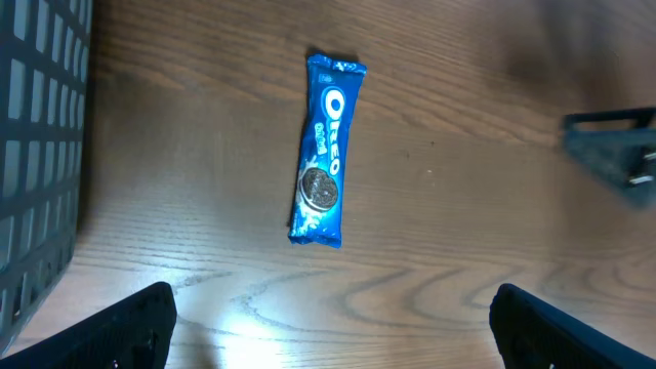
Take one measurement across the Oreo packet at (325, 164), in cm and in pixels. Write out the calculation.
Physical size ≈ 19.4 cm
Opposite edges: (317, 242), (337, 61)
Size in the image = sqrt((337 - 317)^2 + (242 - 61)^2) = 182 px
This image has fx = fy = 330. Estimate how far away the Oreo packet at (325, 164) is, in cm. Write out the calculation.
Depth = focal length * physical size / size in the image = 330 * 19.4 / 182 = 35.2 cm
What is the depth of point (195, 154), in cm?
33.0
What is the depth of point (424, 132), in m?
0.412
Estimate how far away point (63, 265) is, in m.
0.263
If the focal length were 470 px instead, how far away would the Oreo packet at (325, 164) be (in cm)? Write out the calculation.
Depth = focal length * physical size / size in the image = 470 * 19.4 / 182 = 50.1 cm
